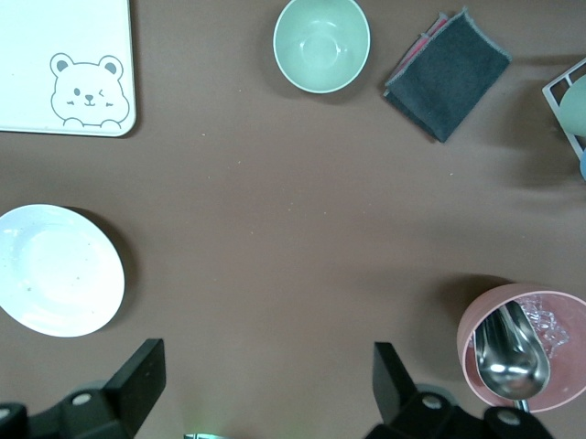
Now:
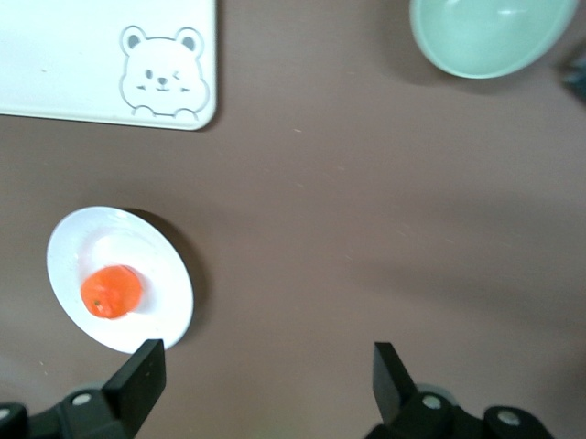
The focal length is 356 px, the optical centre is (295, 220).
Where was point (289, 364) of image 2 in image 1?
[212, 329]
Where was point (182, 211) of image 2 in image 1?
[111, 205]
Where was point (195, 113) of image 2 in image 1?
[118, 123]
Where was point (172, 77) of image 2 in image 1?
[98, 94]
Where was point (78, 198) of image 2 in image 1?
[12, 200]
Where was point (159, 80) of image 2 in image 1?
[86, 96]
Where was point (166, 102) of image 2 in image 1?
[93, 115]
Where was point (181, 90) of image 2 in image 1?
[106, 104]
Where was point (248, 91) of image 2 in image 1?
[162, 104]
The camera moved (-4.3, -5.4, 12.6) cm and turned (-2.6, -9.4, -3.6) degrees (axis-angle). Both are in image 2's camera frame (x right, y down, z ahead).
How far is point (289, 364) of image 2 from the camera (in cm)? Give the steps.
Match in image 1: (212, 329)
Lens distortion: small
With the camera's turn undone = (212, 329) rotated by (2.6, 9.4, 3.6) degrees = (267, 306)
Shift in y = 306 − 364 = -58 px
Pixels from centre = 306 − 220 = 86 px
Depth = (focal length × move down − pixels from centre × move ahead) / shift = (356 × (-5.4) − 86 × 12.6) / (-58) = (-1922.4 − 1083.6) / (-58) = -3006 / (-58) = 51.8 cm
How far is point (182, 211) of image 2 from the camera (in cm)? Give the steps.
Match in image 1: (111, 205)
Lens distortion: small
With the camera's turn undone = (111, 205) rotated by (2.6, 9.4, 3.6) degrees = (181, 181)
Shift in y = 181 − 211 = -30 px
Pixels from centre = 181 − 220 = -39 px
Depth = (focal length × move down − pixels from centre × move ahead) / shift = (356 × (-5.4) − (-39) × 12.6) / (-30) = (-1922.4 − (-491.4)) / (-30) = -1431 / (-30) = 47.7 cm
